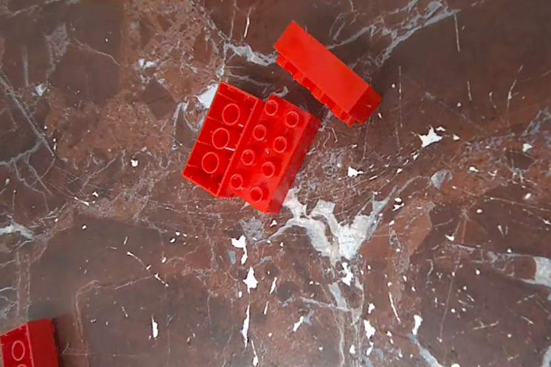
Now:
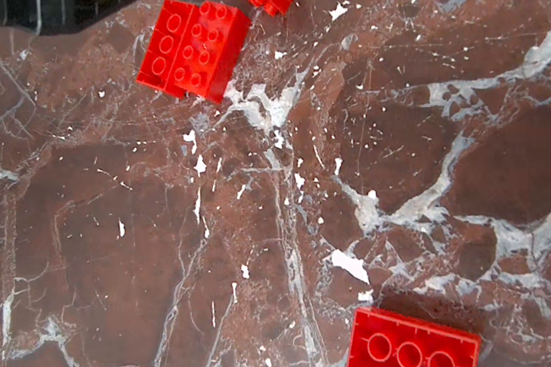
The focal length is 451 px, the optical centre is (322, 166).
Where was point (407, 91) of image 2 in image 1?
[508, 258]
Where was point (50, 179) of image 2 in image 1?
[71, 248]
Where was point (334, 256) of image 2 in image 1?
out of view
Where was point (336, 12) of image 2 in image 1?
[427, 138]
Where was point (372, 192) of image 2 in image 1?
[455, 366]
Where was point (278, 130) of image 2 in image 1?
[346, 263]
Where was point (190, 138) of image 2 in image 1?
[239, 245]
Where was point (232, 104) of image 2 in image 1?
[292, 217]
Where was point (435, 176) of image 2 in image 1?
out of view
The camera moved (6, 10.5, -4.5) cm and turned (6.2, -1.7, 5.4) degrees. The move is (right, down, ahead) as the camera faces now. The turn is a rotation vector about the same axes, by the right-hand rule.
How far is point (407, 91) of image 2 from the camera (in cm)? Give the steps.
Match in image 1: (508, 258)
Lens distortion: small, but non-square pixels can throw off triangulation
Estimated depth: about 27.7 cm
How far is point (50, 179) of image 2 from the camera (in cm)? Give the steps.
Match in image 1: (71, 248)
Lens distortion: small, but non-square pixels can throw off triangulation
Estimated depth: about 39.2 cm
